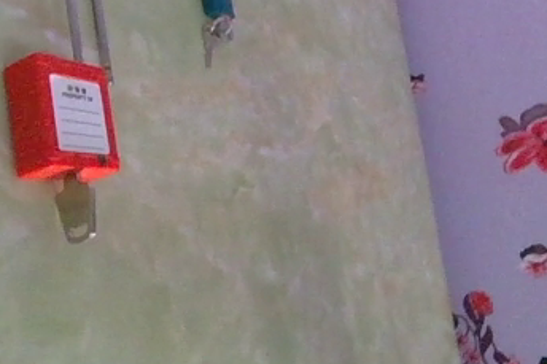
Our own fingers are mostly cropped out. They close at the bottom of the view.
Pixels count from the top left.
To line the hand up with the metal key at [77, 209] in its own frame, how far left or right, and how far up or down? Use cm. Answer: left 6, down 7
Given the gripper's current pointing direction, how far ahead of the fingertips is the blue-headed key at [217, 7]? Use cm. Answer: 31
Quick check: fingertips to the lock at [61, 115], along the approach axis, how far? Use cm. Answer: 14
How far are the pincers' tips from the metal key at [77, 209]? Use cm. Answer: 16
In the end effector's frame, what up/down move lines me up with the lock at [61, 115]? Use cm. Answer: down 3
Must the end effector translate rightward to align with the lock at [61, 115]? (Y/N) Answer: N
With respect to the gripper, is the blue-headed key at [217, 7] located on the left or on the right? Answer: left
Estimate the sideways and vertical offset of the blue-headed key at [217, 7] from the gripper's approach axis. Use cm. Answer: left 1, down 4
